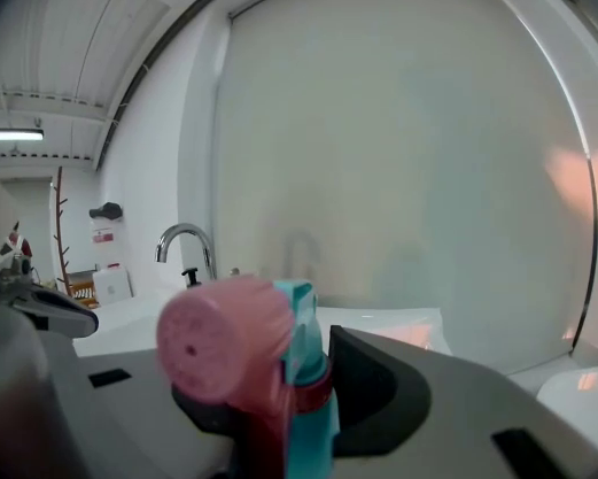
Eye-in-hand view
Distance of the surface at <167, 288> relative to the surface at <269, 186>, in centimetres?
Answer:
62.2 cm
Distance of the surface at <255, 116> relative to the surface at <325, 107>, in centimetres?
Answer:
28.4 cm
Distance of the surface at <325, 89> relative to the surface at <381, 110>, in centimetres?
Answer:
20.9 cm
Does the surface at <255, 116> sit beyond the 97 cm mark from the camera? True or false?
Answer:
false
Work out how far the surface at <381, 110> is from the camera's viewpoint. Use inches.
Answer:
16.0 in
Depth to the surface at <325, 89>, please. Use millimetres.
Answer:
470 mm
